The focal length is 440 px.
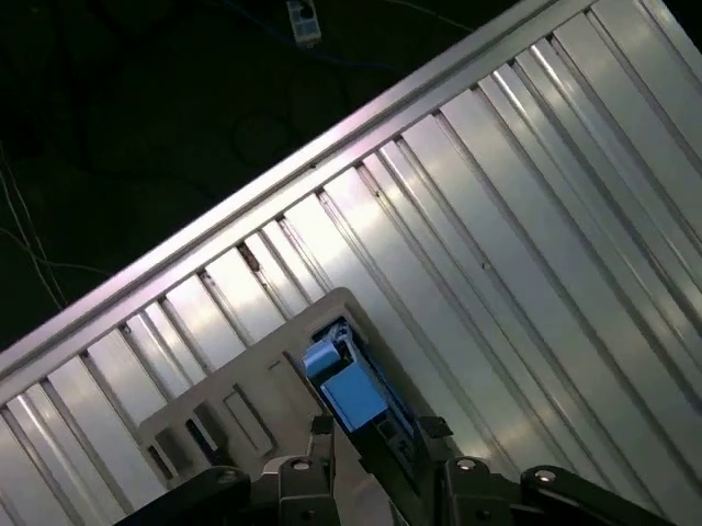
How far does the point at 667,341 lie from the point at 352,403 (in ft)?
1.016

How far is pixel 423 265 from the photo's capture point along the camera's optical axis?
0.363 meters

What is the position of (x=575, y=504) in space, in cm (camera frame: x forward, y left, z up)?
(10.1, -5.3, -5.5)

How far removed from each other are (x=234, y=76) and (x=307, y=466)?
4.207ft

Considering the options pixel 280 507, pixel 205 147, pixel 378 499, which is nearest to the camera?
pixel 280 507

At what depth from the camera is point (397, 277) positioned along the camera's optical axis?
0.362 metres

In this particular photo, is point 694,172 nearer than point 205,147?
Yes

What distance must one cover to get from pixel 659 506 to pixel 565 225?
0.246 m

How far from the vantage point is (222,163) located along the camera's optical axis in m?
1.206

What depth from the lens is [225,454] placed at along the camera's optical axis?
1.127ft

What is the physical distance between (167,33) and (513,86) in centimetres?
117.5

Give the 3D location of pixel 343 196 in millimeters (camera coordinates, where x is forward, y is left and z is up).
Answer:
(365, 4, 61)

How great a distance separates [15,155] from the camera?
47.67 inches

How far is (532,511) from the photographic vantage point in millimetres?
107

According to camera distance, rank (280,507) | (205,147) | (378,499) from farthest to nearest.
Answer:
(205,147)
(378,499)
(280,507)

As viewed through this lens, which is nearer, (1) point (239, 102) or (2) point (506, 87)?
(2) point (506, 87)

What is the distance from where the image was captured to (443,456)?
12.6 centimetres

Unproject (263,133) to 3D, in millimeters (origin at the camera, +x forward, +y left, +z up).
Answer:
(1206, 237, 379)

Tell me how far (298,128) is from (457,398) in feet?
3.312

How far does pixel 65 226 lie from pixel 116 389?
3.494 feet

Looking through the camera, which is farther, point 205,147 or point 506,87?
point 205,147

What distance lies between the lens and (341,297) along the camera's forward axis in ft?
1.160

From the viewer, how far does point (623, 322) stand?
1.184 feet
